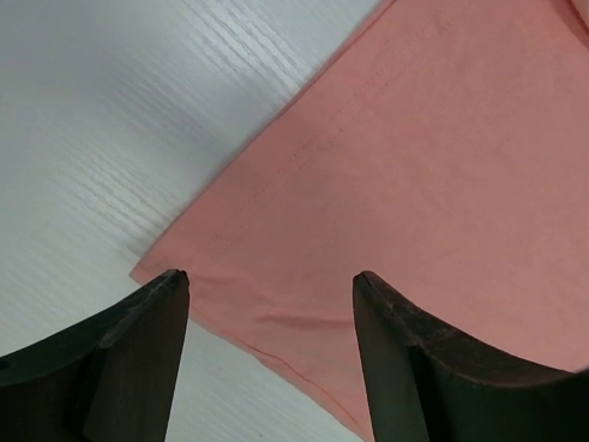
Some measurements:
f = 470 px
the surface at (211,280) range from camera (mm):
230
the surface at (457,49) camera range (mm):
213
the surface at (282,103)-the surface at (491,351) closer to camera:
surface at (491,351)
